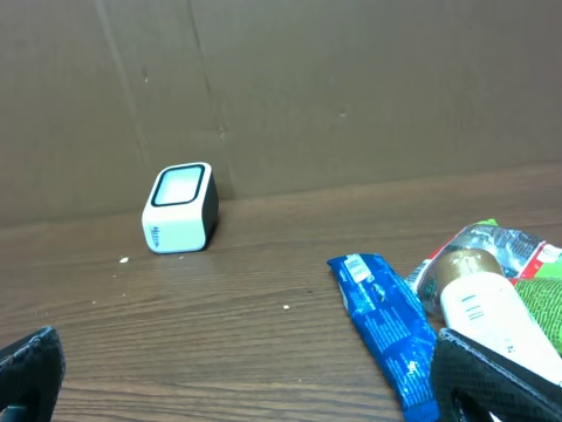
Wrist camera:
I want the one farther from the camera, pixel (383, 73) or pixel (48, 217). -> pixel (48, 217)
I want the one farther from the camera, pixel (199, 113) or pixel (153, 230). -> pixel (199, 113)
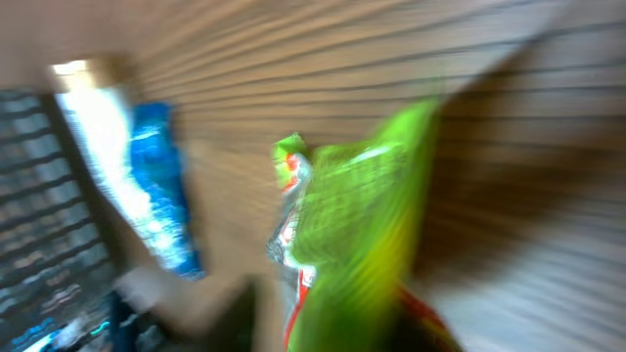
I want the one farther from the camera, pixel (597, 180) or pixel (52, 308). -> pixel (52, 308)
